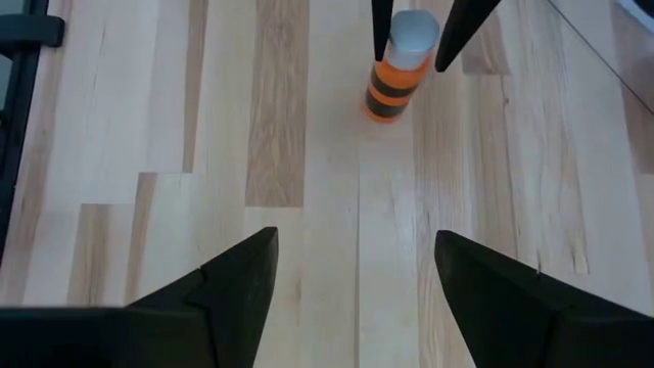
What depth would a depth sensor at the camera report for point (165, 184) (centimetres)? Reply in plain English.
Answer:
Close to 26.4 cm.
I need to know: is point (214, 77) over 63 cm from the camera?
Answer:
no
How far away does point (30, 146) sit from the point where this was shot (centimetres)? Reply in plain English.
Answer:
27.0 cm or so.
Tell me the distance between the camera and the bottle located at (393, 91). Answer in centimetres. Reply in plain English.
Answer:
It's roughly 21.1 cm from the lens.
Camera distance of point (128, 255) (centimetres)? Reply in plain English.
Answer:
It's 25.4 cm away.
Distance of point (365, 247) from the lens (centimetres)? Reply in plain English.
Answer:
It's 25.4 cm away.
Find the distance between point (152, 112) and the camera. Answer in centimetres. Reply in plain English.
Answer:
Roughly 27.4 cm from the viewpoint.
